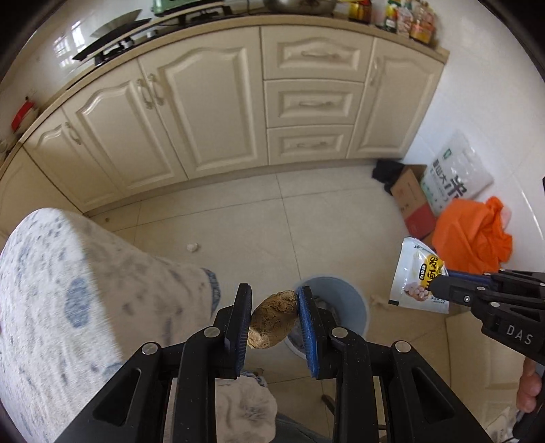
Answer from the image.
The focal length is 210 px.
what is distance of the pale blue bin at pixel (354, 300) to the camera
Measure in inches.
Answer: The scene depth at the pale blue bin at pixel (354, 300) is 21.7 inches.
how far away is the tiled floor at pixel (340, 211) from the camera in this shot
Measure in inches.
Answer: The tiled floor at pixel (340, 211) appears at a camera distance of 36.9 inches.
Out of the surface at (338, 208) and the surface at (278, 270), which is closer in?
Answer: The surface at (338, 208) and the surface at (278, 270) differ in depth, and the closer of them is the surface at (278, 270).
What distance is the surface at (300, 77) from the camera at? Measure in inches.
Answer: The z-distance from the camera to the surface at (300, 77) is 22.7 inches.
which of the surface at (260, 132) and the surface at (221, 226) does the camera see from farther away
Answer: Between the surface at (260, 132) and the surface at (221, 226), the more distant from the lens is the surface at (221, 226).
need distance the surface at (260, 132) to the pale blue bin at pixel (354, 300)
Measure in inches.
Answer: As the crow flies, the surface at (260, 132) to the pale blue bin at pixel (354, 300) is 27.9 inches.
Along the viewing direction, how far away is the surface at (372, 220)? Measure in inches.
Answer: The scene depth at the surface at (372, 220) is 35.9 inches.
